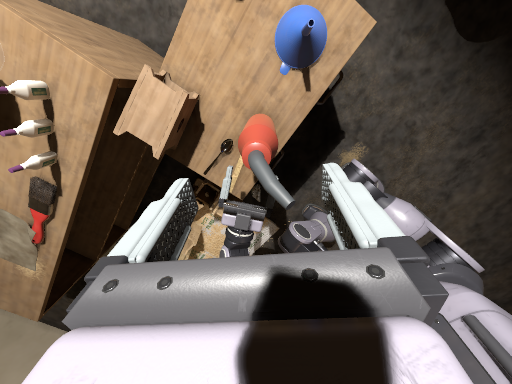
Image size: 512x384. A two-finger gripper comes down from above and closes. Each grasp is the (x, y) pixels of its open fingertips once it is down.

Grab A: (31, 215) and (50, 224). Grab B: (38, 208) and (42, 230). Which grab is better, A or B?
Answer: A

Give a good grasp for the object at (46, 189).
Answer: [[25, 193], [59, 210]]

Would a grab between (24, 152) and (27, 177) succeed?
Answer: Yes

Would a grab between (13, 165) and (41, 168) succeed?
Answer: Yes

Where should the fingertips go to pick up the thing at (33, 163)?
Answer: [[24, 155], [32, 175]]

